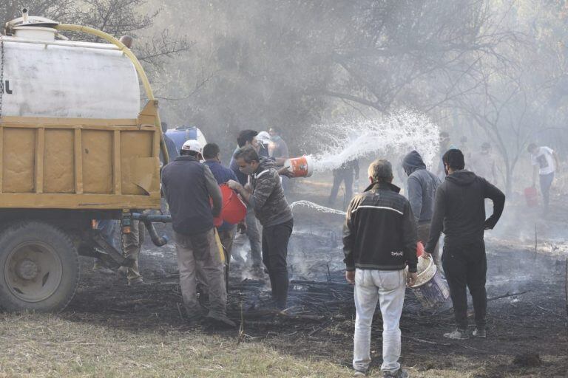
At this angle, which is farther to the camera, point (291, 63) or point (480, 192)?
point (291, 63)

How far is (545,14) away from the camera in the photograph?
224 ft

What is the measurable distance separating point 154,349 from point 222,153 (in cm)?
2529

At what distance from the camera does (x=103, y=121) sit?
1633 centimetres

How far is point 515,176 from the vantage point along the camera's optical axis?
60.6 meters

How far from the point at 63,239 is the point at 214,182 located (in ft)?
5.62

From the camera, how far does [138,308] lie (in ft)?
55.2

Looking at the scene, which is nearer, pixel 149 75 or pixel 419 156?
pixel 419 156

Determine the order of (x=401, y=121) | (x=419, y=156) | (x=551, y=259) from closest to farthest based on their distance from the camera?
(x=419, y=156)
(x=551, y=259)
(x=401, y=121)

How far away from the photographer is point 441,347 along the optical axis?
14.1 metres

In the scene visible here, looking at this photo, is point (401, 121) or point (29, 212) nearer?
point (29, 212)

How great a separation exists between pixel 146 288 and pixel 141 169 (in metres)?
3.25

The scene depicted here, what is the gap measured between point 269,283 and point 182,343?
6711mm

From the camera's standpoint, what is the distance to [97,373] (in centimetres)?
1137

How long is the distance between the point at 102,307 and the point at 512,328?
4.53m

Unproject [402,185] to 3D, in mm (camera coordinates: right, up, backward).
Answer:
(3897, 109, -49937)

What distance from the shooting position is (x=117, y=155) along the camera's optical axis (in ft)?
52.6

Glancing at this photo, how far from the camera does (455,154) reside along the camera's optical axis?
599 inches

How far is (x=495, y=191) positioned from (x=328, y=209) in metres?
19.3

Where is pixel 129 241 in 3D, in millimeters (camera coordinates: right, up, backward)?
(-2044, -691, -20156)

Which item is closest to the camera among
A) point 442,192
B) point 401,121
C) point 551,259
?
point 442,192

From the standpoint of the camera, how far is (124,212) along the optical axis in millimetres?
16234

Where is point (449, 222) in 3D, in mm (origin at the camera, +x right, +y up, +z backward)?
(1628, -331, -14977)
